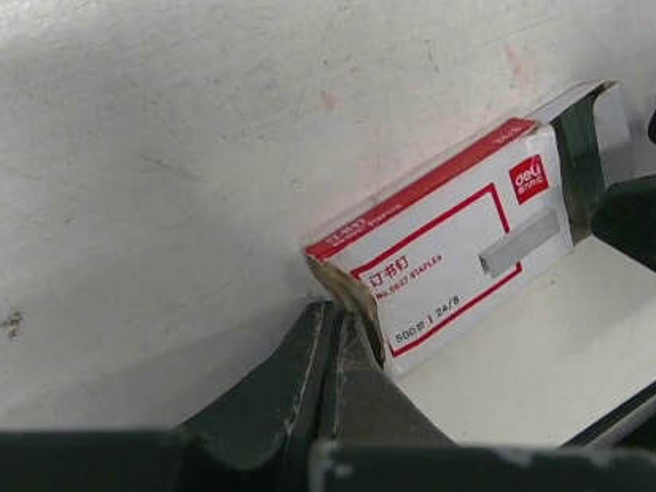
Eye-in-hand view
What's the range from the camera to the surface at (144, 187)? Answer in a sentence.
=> Measured from the camera, the surface at (144, 187) is 12.7 centimetres away.
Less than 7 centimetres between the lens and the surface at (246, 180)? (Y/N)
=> N
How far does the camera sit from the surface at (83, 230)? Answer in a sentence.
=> The image puts the surface at (83, 230) at a depth of 12.4 centimetres.
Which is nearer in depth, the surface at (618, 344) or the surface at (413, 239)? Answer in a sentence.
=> Between the surface at (413, 239) and the surface at (618, 344), the nearer to the camera turns out to be the surface at (413, 239).
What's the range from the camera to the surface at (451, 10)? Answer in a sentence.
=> The distance between the lens and the surface at (451, 10) is 14.7 centimetres.
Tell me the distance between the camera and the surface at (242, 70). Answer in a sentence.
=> From the viewpoint of this photo, the surface at (242, 70) is 13.0 centimetres away.
